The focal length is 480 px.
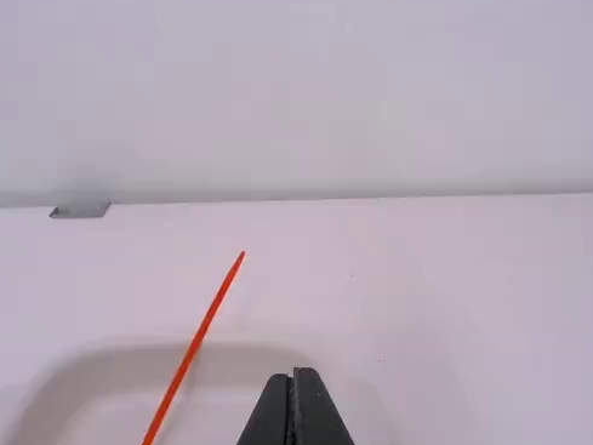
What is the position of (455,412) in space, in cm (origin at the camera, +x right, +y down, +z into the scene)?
(10.7, 12.8, 31.9)

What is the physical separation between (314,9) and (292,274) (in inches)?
10.93

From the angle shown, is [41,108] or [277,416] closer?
[277,416]

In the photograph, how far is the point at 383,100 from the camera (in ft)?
1.786

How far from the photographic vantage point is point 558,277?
44.8 cm

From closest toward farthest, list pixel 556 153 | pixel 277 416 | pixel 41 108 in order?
pixel 277 416 < pixel 41 108 < pixel 556 153

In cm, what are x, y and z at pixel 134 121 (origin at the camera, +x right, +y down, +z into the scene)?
(-19.0, -11.7, 55.1)

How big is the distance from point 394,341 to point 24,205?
0.493m

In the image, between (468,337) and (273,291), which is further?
(273,291)

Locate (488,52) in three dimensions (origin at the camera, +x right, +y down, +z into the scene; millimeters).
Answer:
(210, -186, 521)

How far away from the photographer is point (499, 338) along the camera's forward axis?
14.88 inches

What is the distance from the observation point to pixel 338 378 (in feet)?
0.990

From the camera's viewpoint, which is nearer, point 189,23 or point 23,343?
point 23,343

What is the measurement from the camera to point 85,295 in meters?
0.430

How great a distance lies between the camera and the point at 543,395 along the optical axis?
331mm

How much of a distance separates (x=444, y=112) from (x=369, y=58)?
0.360 feet

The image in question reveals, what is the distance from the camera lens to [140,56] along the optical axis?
517 mm

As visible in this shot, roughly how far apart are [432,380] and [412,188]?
11.94 inches

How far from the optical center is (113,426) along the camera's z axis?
30.9 cm

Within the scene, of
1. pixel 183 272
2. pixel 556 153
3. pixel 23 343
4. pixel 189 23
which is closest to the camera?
pixel 23 343

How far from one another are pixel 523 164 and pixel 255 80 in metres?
0.342

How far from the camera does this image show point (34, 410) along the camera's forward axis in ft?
0.930

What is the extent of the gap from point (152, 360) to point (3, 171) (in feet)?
1.297
